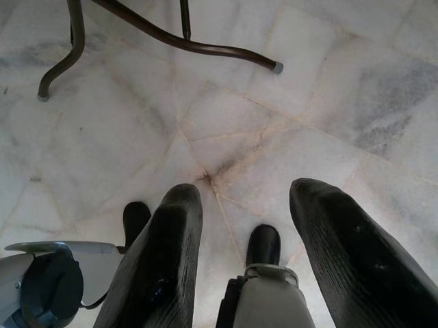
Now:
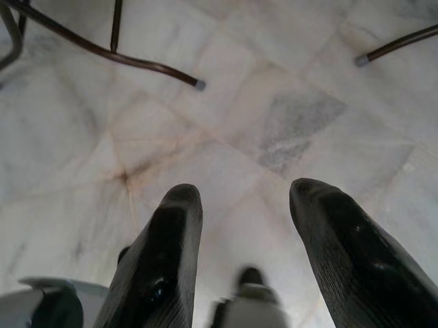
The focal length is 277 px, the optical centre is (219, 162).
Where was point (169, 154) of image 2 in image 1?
[254, 148]
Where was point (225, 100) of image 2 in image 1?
[306, 81]
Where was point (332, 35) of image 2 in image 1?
out of view
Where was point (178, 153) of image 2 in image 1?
[264, 145]
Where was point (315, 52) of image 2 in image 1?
[399, 15]
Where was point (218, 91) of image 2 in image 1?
[297, 72]
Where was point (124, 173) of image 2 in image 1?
[207, 173]
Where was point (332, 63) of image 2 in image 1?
[422, 24]
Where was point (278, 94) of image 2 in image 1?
[366, 68]
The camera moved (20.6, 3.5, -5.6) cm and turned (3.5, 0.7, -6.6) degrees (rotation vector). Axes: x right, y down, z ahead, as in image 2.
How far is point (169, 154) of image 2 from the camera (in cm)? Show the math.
Same point in image 1: (254, 148)
Lens distortion: small
Corrected for the turn = (254, 148) rotated by (-3.5, -0.7, 6.6) degrees = (251, 169)
Shift in x = 251 − 169 = 82 px
Pixels from centre = 251 − 219 = 32 px
Depth = (focal length × move right − pixels from centre × move ahead) ÷ shift = (277 × 20.6 − 32 × (-5.6)) ÷ 82 = (5706.2 − (-179.2)) ÷ 82 = 5885.4 ÷ 82 = 71.8 cm
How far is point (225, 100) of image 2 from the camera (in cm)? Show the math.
Same point in image 1: (306, 81)
Lens distortion: small
Corrected for the turn = (306, 81) rotated by (-3.5, -0.7, 6.6) degrees = (309, 109)
Shift in x = 309 − 225 = 84 px
Pixels from centre = 309 − 219 = 90 px
Depth = (focal length × move right − pixels from centre × move ahead) ÷ shift = (277 × 20.6 − 90 × (-5.6)) ÷ 84 = (5706.2 − (-504)) ÷ 84 = 6210.2 ÷ 84 = 73.9 cm
